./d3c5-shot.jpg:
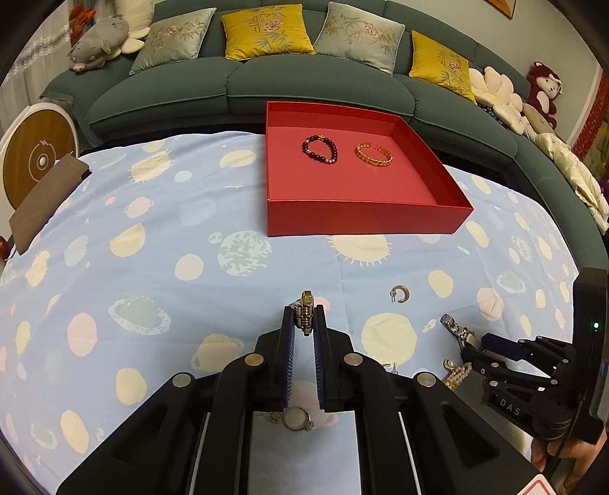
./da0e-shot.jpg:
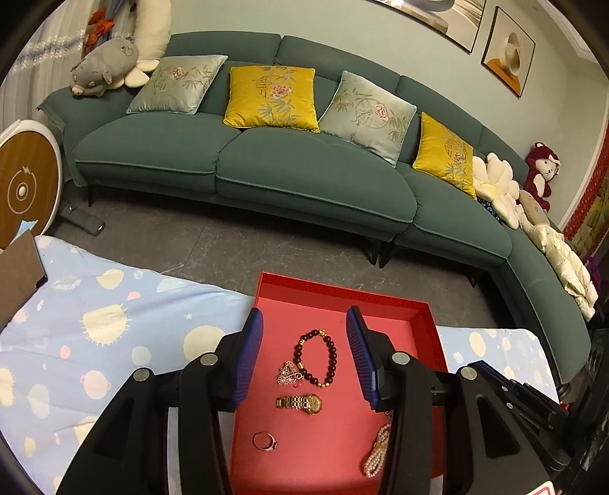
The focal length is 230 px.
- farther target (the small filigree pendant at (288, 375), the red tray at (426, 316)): red tray
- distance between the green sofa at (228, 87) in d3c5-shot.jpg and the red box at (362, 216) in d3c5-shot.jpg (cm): 77
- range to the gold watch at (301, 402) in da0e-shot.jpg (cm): 20
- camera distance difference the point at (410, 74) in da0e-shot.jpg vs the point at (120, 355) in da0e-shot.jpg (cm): 83
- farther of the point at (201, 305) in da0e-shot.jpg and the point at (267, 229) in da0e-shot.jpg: point at (267, 229) in da0e-shot.jpg
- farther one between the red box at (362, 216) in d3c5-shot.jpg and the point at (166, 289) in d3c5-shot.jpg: red box at (362, 216) in d3c5-shot.jpg
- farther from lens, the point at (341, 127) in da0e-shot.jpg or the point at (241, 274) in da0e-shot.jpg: point at (341, 127) in da0e-shot.jpg
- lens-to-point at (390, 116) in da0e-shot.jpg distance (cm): 93
